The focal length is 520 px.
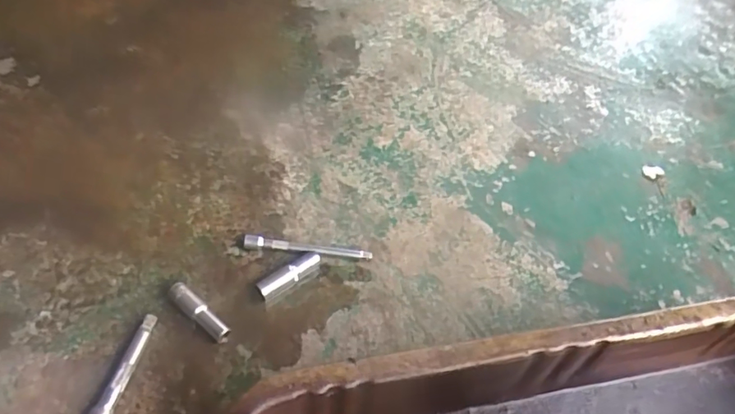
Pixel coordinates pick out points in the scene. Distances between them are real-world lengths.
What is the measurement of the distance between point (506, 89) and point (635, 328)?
495 mm

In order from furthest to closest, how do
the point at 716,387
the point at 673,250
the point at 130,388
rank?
the point at 673,250, the point at 716,387, the point at 130,388

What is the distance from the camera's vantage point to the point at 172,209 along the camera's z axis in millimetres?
647

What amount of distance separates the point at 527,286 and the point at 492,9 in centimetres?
62.9

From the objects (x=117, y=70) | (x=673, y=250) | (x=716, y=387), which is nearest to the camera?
(x=716, y=387)

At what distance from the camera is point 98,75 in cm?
79.6

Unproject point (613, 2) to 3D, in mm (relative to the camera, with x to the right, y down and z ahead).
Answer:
(517, -431, 1096)

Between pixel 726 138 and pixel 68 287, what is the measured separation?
95.9cm

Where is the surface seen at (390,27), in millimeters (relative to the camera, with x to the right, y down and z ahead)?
(41, -323, 940)

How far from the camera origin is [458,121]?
803mm

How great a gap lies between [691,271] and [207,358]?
59.0 centimetres

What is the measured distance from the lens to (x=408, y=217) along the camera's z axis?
67.3 cm

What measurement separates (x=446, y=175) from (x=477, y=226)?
0.307ft

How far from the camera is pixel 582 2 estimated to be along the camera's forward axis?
1078mm

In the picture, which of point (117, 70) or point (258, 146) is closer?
point (258, 146)

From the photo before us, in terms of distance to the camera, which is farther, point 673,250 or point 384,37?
point 384,37

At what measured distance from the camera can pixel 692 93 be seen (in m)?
0.899

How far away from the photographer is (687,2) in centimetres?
110.2

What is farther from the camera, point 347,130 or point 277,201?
point 347,130

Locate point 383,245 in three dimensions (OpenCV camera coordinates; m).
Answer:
(0.020, 0.047, 0.642)

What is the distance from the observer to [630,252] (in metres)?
0.666

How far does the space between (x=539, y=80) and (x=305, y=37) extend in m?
0.410

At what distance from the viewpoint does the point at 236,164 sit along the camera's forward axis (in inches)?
27.61
